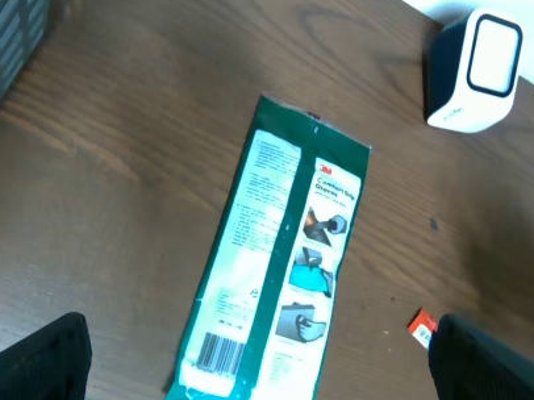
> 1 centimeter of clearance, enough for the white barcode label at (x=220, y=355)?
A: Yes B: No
B
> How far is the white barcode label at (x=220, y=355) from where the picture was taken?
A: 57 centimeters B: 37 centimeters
B
